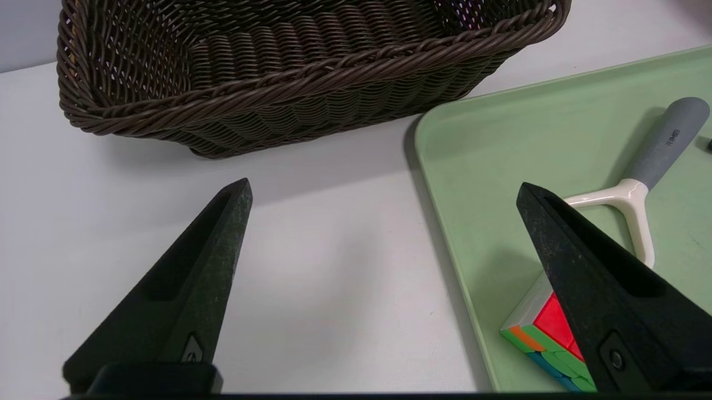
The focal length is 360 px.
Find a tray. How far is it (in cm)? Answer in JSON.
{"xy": [473, 150], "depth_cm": 27.5}
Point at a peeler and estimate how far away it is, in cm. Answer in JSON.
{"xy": [639, 189], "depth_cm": 23.4}
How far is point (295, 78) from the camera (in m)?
0.193
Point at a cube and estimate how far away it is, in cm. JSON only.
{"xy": [537, 328], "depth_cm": 16.9}
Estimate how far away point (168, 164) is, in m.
0.299
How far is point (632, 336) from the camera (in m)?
0.071
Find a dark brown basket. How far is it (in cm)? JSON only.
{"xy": [278, 89], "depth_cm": 19.1}
